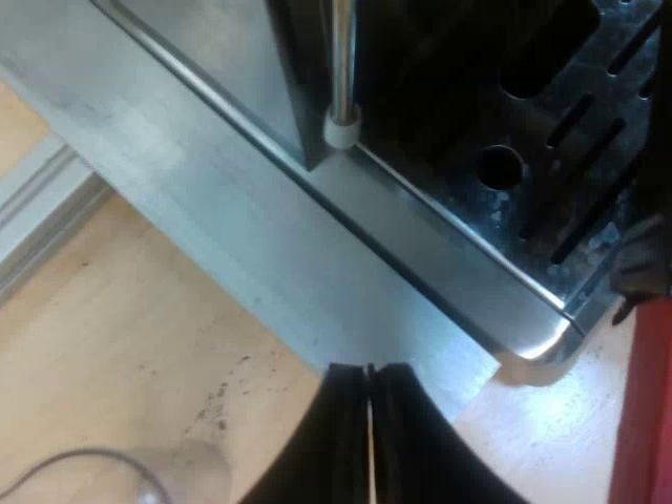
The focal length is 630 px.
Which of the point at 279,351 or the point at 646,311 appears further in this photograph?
the point at 279,351

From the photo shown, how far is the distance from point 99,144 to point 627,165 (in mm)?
214

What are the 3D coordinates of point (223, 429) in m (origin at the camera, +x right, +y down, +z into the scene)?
(-0.055, 0.074, 0.291)

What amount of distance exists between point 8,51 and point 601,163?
0.251 metres

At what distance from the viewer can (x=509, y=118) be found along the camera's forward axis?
0.856ft

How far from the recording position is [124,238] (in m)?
0.309

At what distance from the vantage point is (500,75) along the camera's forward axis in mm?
265

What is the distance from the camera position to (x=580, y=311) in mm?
246

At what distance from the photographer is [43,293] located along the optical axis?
0.994 ft

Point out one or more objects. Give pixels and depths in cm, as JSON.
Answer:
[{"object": "pale wooden table", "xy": [125, 347], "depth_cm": 29.8}, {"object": "red strip", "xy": [638, 421], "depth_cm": 10.9}, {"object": "drip tray", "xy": [557, 137], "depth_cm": 26.0}, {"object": "espresso machine", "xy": [419, 263], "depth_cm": 25.4}, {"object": "steam wand", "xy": [341, 64], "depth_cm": 18.5}]

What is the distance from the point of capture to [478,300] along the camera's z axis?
9.81 inches

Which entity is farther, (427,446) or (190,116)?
(190,116)

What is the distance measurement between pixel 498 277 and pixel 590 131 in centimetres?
7.2

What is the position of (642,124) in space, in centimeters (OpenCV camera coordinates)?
(12.0, -5.8, 26.0)

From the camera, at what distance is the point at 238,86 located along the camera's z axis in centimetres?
26.1

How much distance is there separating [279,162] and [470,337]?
10.5 centimetres

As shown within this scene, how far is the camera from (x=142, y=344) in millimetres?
299

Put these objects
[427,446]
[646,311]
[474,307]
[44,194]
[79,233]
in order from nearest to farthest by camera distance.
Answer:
1. [427,446]
2. [646,311]
3. [474,307]
4. [44,194]
5. [79,233]
